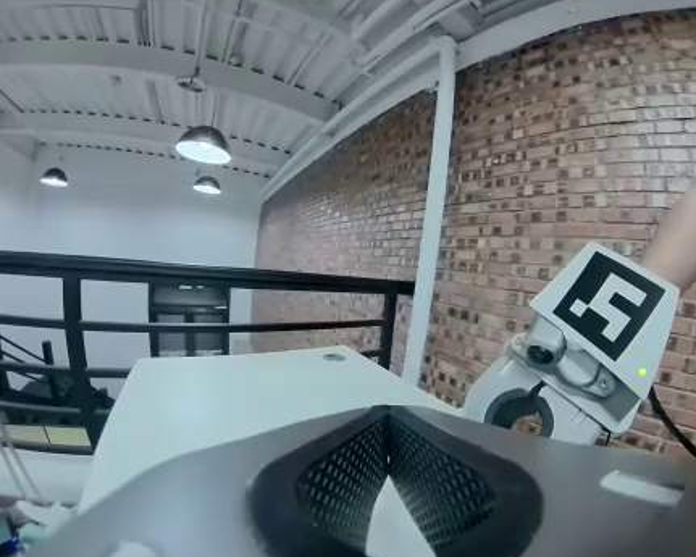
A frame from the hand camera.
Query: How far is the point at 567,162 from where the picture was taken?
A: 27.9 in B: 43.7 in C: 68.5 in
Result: A
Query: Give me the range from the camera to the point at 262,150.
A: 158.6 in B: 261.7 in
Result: A
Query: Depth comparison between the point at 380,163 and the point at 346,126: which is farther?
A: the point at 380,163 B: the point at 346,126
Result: B
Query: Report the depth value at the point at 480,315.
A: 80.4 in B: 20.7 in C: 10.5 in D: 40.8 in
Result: D
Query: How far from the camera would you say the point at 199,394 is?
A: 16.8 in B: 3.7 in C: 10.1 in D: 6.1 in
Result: A
